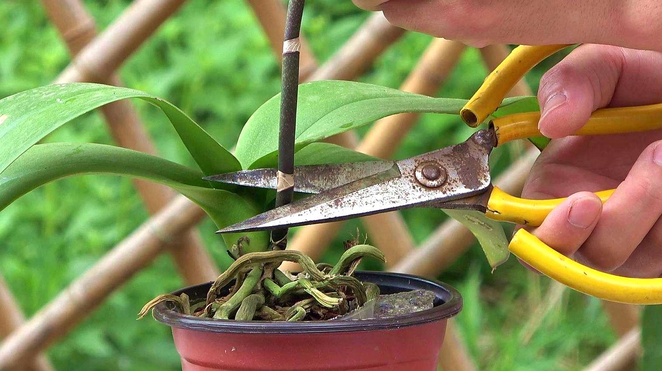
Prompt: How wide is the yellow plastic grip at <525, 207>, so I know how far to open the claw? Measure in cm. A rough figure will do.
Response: 1 cm

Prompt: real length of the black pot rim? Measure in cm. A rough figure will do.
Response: 11 cm

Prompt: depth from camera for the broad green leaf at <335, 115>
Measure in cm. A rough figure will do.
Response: 43 cm

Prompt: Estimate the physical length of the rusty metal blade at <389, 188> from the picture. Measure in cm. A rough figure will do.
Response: 11 cm

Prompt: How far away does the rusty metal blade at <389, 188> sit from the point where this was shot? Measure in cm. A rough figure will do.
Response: 43 cm

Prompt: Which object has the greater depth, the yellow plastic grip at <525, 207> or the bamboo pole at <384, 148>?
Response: the bamboo pole

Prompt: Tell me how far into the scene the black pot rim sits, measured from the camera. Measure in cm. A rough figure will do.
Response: 36 cm

